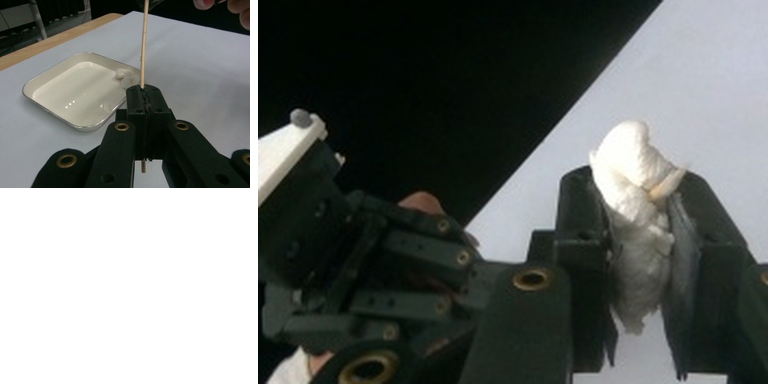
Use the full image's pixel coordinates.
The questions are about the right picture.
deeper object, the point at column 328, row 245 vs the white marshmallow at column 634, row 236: point at column 328, row 245
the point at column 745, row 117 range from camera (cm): 32
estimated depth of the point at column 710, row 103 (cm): 36
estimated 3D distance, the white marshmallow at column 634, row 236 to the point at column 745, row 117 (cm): 28
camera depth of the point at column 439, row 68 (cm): 92
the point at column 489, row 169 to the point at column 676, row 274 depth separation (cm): 92
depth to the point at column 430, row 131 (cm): 95
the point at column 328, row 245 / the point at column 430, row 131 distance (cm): 75
